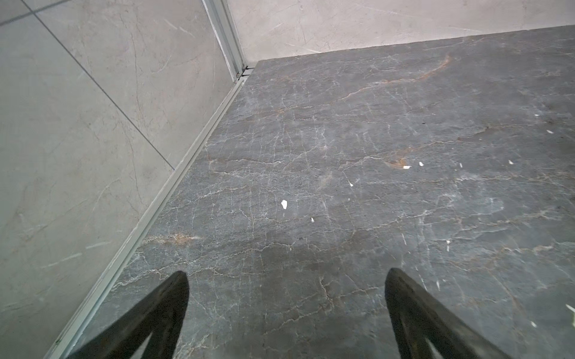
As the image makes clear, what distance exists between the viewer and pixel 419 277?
14.8 centimetres

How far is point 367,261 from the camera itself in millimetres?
162

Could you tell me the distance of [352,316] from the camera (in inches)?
5.63

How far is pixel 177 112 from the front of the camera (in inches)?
13.50

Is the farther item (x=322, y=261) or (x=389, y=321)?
(x=322, y=261)

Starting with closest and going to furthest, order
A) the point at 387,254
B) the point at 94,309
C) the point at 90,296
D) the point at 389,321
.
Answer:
the point at 389,321 < the point at 387,254 < the point at 94,309 < the point at 90,296

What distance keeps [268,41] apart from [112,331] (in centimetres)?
48.7

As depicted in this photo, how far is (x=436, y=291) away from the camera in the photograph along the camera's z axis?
141 mm

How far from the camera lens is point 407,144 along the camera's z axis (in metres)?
0.224

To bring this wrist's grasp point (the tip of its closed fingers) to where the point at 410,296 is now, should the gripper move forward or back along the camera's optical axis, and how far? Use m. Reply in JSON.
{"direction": "back", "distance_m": 0.018}

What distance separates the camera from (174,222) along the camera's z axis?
0.753 feet

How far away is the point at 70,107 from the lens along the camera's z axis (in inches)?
8.51

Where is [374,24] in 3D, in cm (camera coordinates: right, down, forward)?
(15.8, -25.3, 36.3)

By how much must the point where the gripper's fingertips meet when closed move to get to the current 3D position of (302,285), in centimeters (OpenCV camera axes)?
(1.3, 3.3, 6.7)

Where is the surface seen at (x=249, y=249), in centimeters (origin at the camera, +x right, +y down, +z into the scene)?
(-3.5, 6.7, 18.9)

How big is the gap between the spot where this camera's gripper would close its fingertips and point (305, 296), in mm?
75

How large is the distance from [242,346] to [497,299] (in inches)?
6.92

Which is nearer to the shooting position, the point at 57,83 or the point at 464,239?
the point at 464,239

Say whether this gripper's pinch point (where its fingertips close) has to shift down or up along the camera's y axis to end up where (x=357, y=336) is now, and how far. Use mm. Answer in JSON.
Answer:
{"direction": "down", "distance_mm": 52}

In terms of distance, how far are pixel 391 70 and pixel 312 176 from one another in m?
0.228

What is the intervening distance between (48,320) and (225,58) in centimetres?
46.2

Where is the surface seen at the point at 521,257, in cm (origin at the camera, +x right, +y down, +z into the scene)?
(16.7, 5.6, 14.3)

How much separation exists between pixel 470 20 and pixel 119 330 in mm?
516

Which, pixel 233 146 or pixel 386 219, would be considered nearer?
pixel 386 219

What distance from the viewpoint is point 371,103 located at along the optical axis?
0.279 m

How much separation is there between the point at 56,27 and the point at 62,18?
12 mm

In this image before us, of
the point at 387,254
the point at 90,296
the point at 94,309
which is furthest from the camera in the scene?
the point at 90,296
